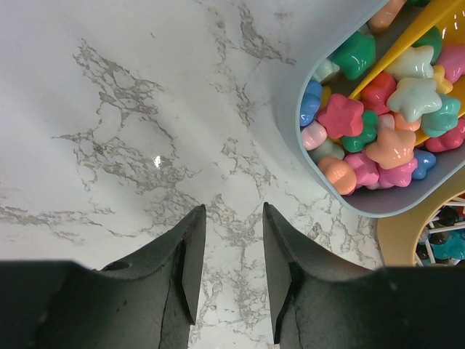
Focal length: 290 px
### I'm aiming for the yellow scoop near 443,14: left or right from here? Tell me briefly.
Compared with the jaws, the yellow scoop near 443,14 is off to the right.

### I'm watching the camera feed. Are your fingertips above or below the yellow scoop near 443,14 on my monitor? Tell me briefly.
The fingertips appear below the yellow scoop near 443,14 in the picture.

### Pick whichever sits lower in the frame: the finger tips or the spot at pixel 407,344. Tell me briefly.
The spot at pixel 407,344 is lower in the frame.

